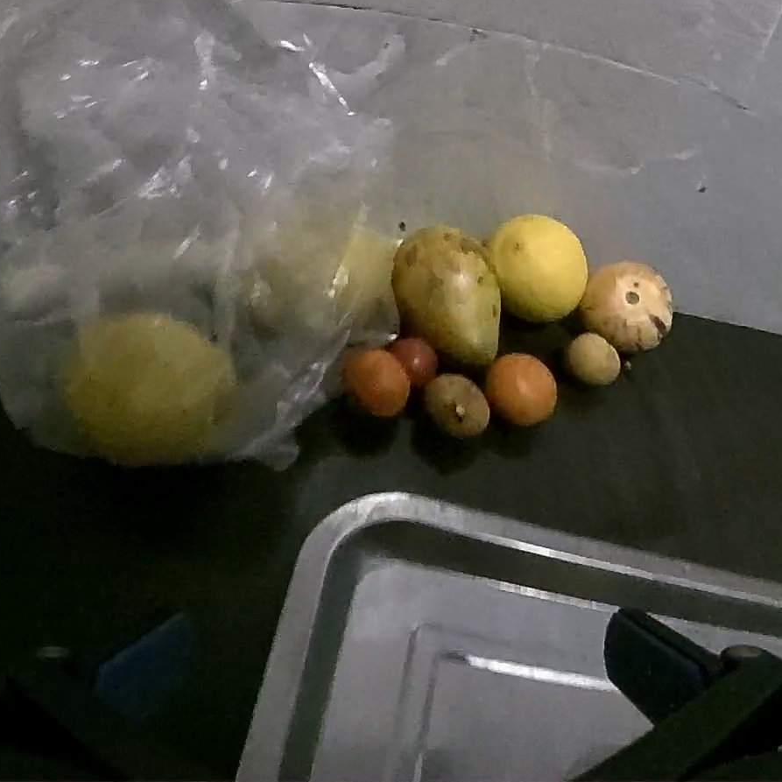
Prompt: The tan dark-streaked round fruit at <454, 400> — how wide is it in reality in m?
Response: About 0.029 metres.

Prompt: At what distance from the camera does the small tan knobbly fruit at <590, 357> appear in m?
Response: About 0.306 metres.

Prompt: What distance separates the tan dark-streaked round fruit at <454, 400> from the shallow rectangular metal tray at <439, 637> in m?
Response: About 0.096 metres.

